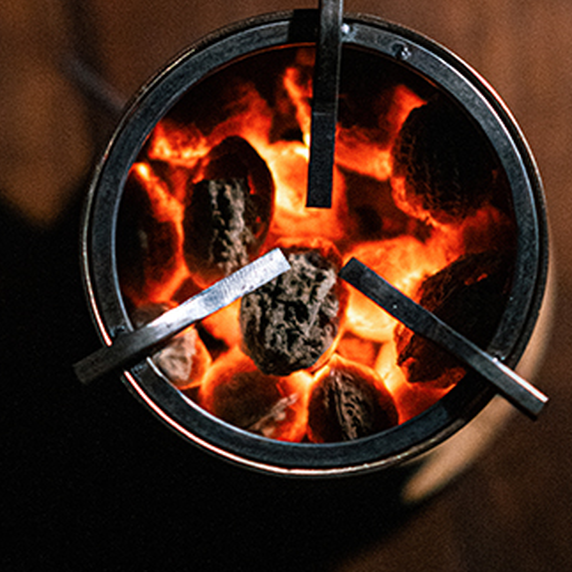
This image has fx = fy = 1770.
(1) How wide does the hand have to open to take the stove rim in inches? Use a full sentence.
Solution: The width of the stove rim is 4.2 inches.
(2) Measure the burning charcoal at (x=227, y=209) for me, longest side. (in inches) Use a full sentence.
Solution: The longest measurement of the burning charcoal at (x=227, y=209) is around 1.4 inches.
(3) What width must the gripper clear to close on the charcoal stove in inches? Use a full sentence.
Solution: In reality, the charcoal stove is 4.6 inches wide.
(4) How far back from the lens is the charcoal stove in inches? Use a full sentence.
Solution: The charcoal stove is at a depth of 17.5 inches.
